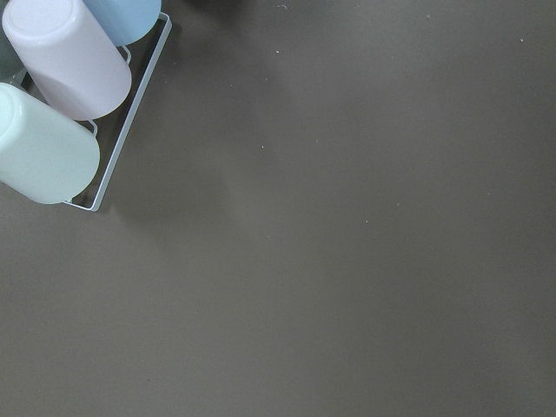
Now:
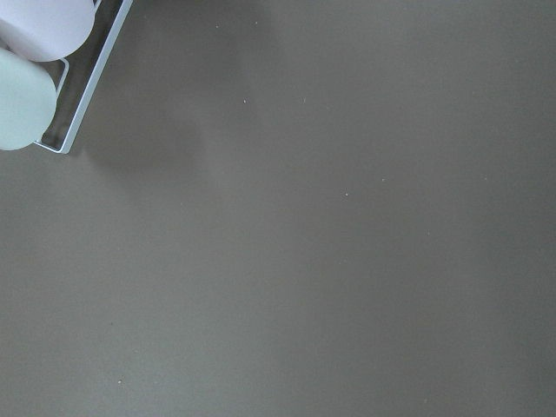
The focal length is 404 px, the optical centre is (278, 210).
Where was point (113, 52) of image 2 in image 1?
[138, 114]
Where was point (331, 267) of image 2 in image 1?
[361, 293]
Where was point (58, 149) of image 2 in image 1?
[89, 207]
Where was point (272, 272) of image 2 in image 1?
[305, 305]
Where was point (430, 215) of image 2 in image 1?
[445, 233]
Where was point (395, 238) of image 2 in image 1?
[417, 258]
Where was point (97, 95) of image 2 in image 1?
[124, 153]
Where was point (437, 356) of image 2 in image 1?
[476, 371]
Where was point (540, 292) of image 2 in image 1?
out of view
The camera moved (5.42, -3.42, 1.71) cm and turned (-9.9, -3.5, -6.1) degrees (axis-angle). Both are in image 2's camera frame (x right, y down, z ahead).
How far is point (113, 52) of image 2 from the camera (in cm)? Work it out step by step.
Same point in image 1: (138, 114)
Lens distortion: small
Corrected for the turn = (138, 114) rotated by (9.9, 3.5, 6.1) degrees = (173, 25)
Parallax in x = 173 - 113 = 60 px
Pixels from centre = 173 - 278 = -105 px
Depth = (focal length * move right - pixels from centre * move ahead) / parallax = (404 * 5.42 - (-105) * 1.71) / 60 = (2189.68 - (-179.55)) / 60 = 2369.23 / 60 = 39.5 cm
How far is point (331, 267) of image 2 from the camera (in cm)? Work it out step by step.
Same point in image 1: (361, 293)
Lens distortion: small
Corrected for the turn = (361, 293) rotated by (9.9, 3.5, 6.1) degrees = (379, 232)
Parallax in x = 379 - 331 = 48 px
Pixels from centre = 379 - 278 = 101 px
Depth = (focal length * move right - pixels from centre * move ahead) / parallax = (404 * 5.42 - 101 * 1.71) / 48 = (2189.68 - 172.71) / 48 = 2016.97 / 48 = 42.0 cm
